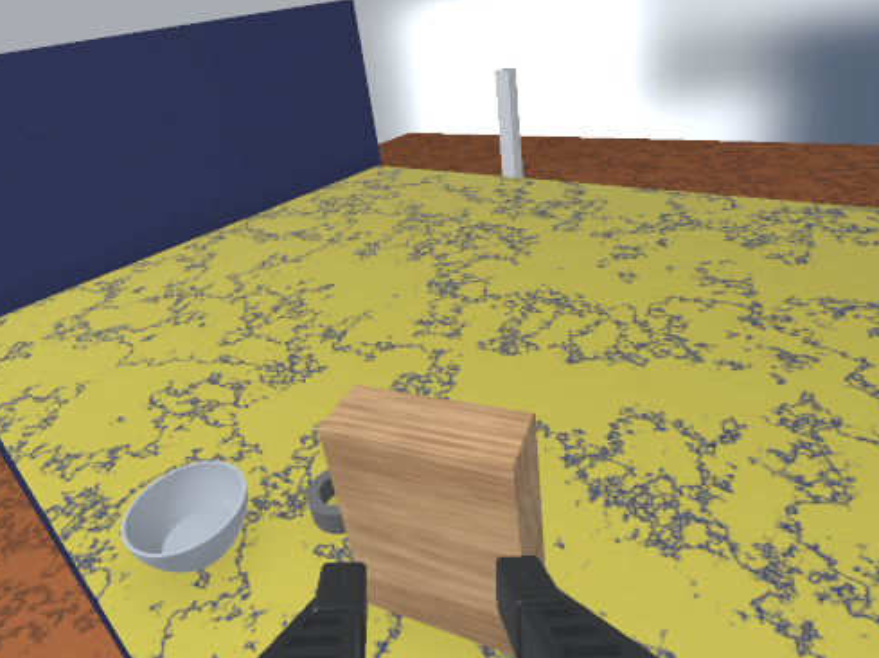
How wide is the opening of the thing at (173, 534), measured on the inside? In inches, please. 3.3
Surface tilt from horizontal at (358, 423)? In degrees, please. 0
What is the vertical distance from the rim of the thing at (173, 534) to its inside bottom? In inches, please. 1.3
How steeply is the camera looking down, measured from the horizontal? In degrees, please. 30
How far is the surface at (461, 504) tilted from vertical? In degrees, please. 0
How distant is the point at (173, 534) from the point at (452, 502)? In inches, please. 10.2
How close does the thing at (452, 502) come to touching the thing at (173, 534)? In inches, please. 3.9
